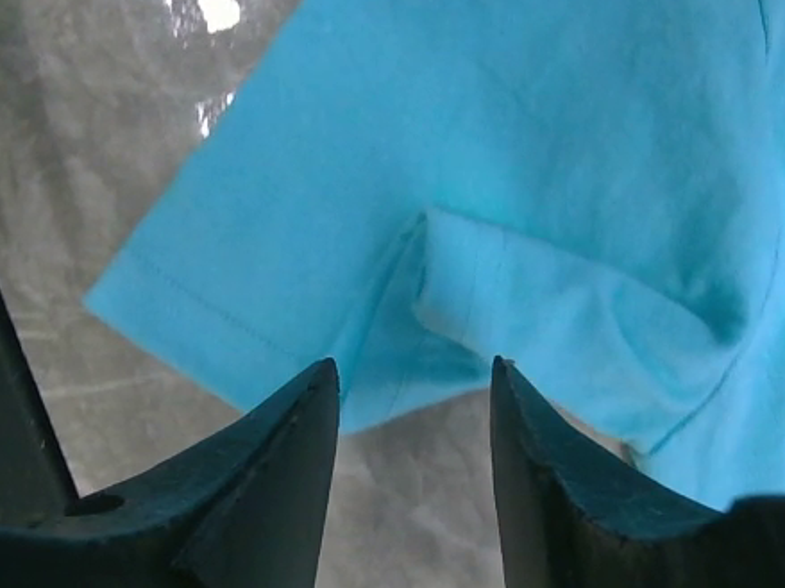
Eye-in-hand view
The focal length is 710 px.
1. Where does the teal cloth at (639, 133) sit, left or right, with respect to the gripper?
right
2. For this image, determine the depth of the teal cloth at (639, 133).
17.5 cm
